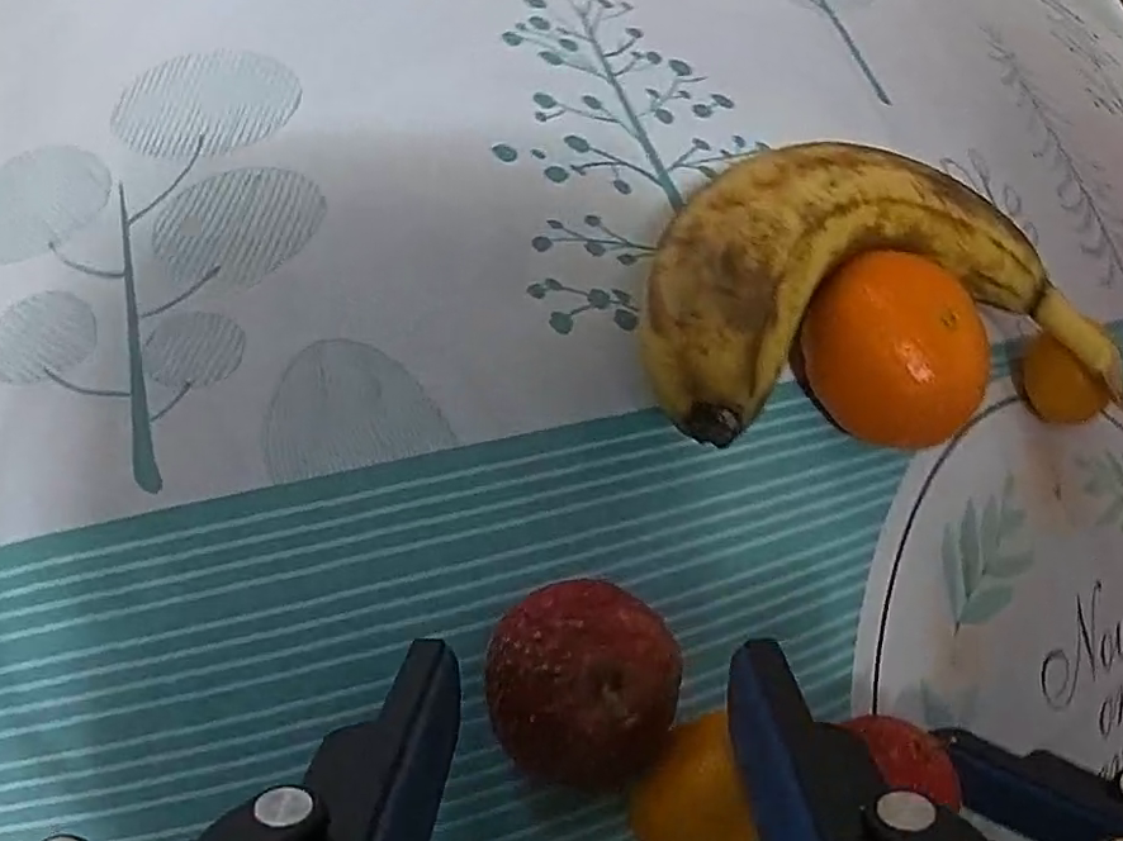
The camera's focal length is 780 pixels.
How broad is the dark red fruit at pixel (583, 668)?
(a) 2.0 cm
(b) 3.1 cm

b

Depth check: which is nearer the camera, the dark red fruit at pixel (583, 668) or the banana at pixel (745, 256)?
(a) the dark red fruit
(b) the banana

a

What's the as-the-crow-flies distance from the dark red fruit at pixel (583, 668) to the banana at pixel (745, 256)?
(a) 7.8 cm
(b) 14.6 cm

a

